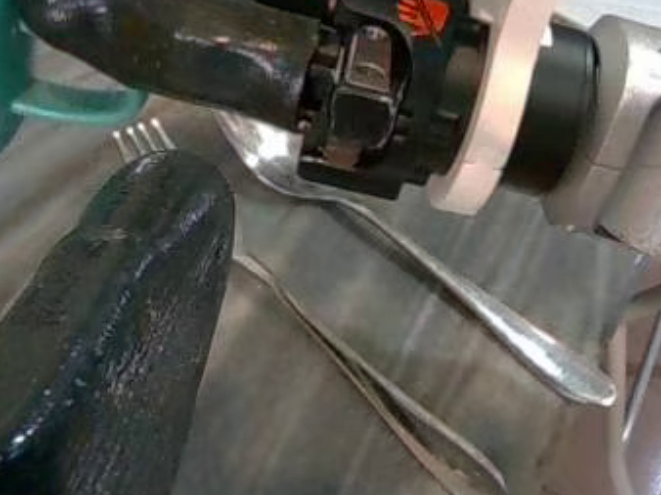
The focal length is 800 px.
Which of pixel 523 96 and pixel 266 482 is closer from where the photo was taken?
pixel 523 96

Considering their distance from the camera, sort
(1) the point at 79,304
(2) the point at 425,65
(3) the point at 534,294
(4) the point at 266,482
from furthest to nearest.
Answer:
(3) the point at 534,294, (4) the point at 266,482, (2) the point at 425,65, (1) the point at 79,304

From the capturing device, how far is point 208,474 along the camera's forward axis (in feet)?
0.739

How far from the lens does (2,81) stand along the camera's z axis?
20.2 cm

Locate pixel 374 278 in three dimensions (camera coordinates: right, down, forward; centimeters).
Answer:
(1.6, 1.1, 28.5)

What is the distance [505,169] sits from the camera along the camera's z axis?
0.657 feet

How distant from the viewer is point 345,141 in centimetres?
18.6

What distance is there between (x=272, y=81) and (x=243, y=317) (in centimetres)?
10.0

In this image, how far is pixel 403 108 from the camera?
180mm

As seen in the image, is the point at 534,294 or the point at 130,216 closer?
the point at 130,216

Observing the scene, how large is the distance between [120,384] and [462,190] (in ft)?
0.441

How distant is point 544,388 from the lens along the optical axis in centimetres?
27.1

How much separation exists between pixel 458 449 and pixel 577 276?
9.8 centimetres

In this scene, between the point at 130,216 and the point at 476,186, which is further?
the point at 476,186

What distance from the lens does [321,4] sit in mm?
207

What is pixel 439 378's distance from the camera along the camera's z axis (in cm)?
26.5

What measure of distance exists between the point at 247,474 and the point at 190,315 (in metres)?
0.151

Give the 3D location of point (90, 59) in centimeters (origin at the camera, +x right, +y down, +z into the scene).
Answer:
(-5.5, -4.4, 18.9)

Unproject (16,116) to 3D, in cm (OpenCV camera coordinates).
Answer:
(-8.1, -3.4, 21.5)

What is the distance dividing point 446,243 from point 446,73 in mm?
132

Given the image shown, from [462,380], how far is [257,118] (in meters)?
0.122

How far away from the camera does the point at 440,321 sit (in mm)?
280

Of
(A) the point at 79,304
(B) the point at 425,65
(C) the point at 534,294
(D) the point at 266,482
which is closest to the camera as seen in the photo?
(A) the point at 79,304
